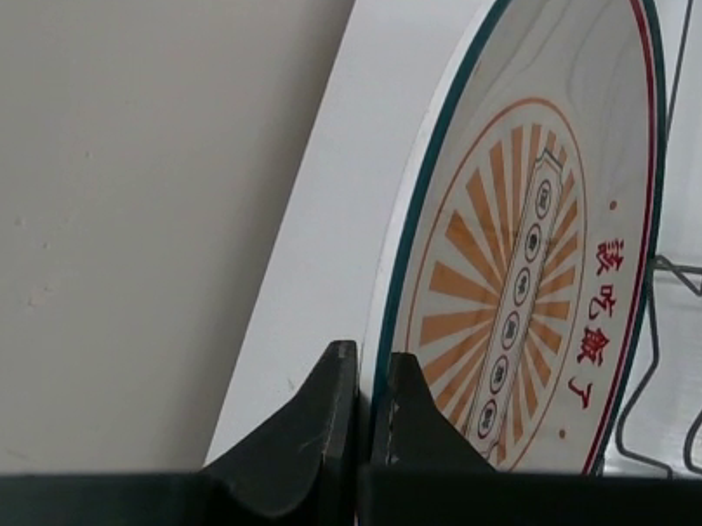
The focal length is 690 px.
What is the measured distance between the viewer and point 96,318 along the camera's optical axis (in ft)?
1.29

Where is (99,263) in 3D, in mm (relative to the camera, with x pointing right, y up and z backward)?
(-139, 0, -391)

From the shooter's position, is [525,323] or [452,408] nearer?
[452,408]

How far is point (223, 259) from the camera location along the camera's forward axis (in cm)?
46.8

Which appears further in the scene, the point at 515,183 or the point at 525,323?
the point at 525,323

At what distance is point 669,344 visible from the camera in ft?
1.07

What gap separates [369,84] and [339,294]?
0.495ft

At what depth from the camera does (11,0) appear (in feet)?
1.09

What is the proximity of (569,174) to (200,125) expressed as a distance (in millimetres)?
281

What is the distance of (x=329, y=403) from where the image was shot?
0.11 m

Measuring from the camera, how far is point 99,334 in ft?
1.30

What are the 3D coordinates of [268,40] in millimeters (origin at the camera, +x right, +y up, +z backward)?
(-56, 152, -477)

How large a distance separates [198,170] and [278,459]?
37.7 cm

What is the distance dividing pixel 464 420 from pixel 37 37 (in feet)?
0.94

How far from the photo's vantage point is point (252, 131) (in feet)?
1.56

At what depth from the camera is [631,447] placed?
1.046 feet

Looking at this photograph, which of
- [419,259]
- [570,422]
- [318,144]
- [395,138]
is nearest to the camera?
[419,259]

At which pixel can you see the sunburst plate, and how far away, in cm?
(534, 264), 21.0 cm
